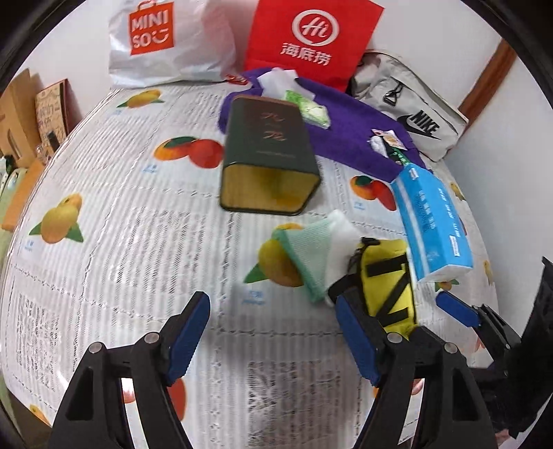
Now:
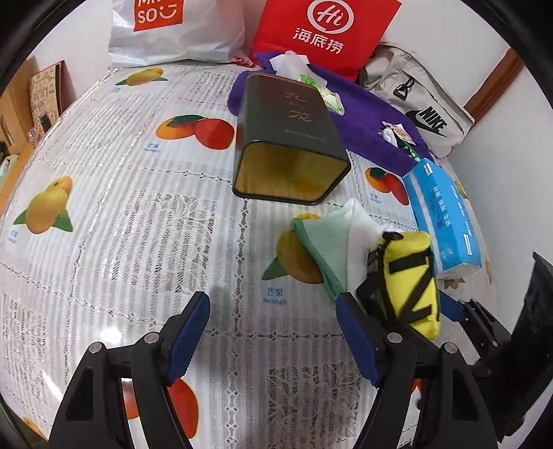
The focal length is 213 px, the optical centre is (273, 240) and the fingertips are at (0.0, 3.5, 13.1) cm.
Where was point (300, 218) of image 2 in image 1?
[282, 228]
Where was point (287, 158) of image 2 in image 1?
[265, 175]
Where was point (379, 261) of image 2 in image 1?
[358, 265]
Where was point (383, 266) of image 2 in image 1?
[360, 270]
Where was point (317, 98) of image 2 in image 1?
[296, 115]
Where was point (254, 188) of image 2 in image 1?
[239, 202]
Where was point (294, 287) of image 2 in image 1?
[273, 290]
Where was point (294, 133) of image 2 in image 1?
[267, 153]
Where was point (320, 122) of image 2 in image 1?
[294, 139]
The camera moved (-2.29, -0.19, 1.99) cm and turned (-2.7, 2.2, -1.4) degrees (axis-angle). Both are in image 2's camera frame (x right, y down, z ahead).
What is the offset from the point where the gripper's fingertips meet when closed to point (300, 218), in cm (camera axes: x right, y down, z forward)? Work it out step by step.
Same point in image 1: (282, 228)
Lens distortion: small
Corrected for the turn = (282, 228) rotated by (2.7, -2.2, 1.4) degrees = (274, 218)
Shift in x = 274 - 300 = -26 px
Pixels from centre = 274 - 273 = 1 px
Depth = (focal length × move right - pixels from centre × move ahead) / shift = (213 × (-2.29) - 1 × 1.99) / (-26) = (-487.77 - 1.99) / (-26) = -489.76 / (-26) = 18.8 cm
Right of the camera = (x - centre x) × depth / focal length = (300 - 273) × 18.8 / 213 = 2.4 cm
Down from the camera = (y - centre y) × depth / focal length = (218 - 240) × 18.8 / 213 = -1.9 cm
From the fingertips = (right, down, depth) - fingertips = (2.4, -1.9, 18.8) - (0.0, 3.5, 13.1) = (2.4, -5.4, 5.7) cm
Between the fingers? no
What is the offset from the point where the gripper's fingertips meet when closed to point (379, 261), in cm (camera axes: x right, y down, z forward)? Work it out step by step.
Same point in image 1: (358, 265)
Lens distortion: too large to triangulate
Estimated depth ≈ 14.9 cm
Right of the camera ≈ 8.2 cm
Down from the camera ≈ 1.7 cm
From the fingertips = (right, down, depth) - fingertips = (8.2, 1.7, 14.9) - (0.0, 3.5, 13.1) = (8.2, -1.8, 1.8) cm
Between the fingers? no
